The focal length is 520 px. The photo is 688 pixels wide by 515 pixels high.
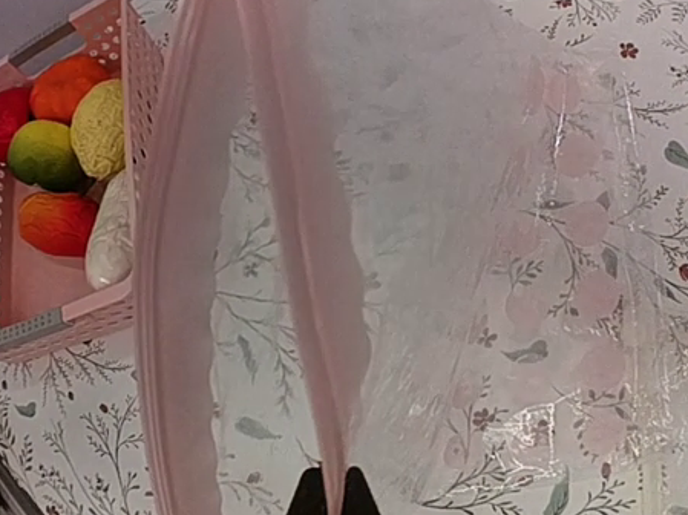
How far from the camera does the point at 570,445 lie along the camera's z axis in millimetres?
279

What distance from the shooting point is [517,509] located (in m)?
0.274

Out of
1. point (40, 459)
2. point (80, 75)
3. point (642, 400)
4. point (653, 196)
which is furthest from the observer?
point (80, 75)

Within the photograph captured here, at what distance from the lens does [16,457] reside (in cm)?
36.1

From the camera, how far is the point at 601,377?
0.939 ft

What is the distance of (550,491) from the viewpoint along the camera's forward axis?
0.895 feet

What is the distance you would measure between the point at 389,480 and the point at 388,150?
0.726 ft

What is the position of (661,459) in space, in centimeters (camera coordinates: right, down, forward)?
(19.1, 12.4, 26.0)

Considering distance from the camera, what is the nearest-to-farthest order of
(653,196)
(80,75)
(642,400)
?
(642,400) → (653,196) → (80,75)

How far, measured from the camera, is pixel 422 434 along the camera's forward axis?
0.303 meters

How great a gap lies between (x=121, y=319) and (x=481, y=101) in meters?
0.307

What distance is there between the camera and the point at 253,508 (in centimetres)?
31.0

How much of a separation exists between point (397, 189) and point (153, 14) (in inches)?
13.73

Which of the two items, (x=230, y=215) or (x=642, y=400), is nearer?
(x=642, y=400)

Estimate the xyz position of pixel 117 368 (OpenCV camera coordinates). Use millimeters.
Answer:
(-171, 87, 366)

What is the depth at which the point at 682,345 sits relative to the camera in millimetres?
277

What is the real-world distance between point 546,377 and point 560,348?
0.020 m

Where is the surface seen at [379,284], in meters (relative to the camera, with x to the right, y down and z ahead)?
(0.023, 0.017, 0.337)

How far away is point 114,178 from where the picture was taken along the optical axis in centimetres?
36.7

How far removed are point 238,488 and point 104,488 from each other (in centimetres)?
11.2

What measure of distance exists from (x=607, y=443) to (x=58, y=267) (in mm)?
436

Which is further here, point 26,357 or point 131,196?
point 26,357
